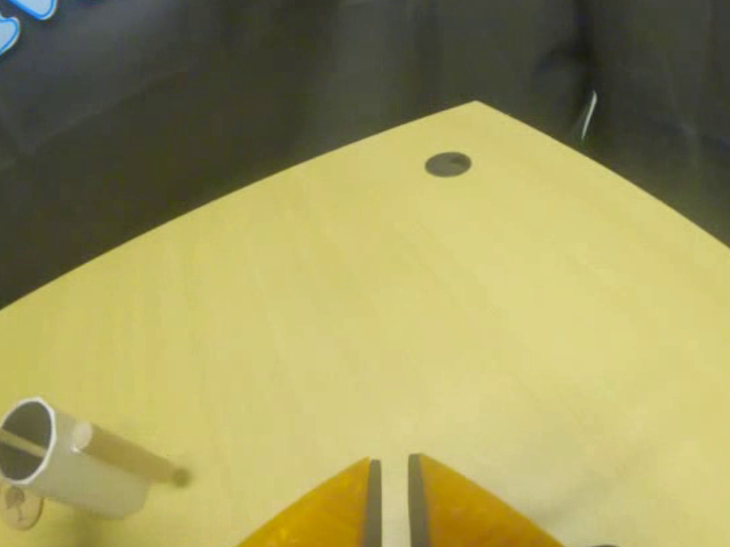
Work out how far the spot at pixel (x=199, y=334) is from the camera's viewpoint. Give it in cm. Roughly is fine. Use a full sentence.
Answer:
From where the picture was taken, the spot at pixel (x=199, y=334) is about 38 centimetres away.
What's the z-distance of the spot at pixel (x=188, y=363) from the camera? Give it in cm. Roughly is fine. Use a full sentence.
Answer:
Seen from the camera, the spot at pixel (x=188, y=363) lies at a depth of 35 centimetres.
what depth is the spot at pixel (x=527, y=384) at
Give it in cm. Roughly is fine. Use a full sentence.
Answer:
Looking through the camera, the spot at pixel (x=527, y=384) is about 27 centimetres away.
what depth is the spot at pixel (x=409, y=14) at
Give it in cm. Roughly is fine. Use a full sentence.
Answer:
The distance from the camera to the spot at pixel (x=409, y=14) is 53 centimetres.
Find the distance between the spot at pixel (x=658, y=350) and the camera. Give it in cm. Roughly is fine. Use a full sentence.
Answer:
The estimated depth of the spot at pixel (x=658, y=350) from the camera is 25 centimetres.
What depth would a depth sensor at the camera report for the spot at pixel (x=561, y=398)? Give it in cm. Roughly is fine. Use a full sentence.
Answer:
The camera depth at the spot at pixel (x=561, y=398) is 25 centimetres.
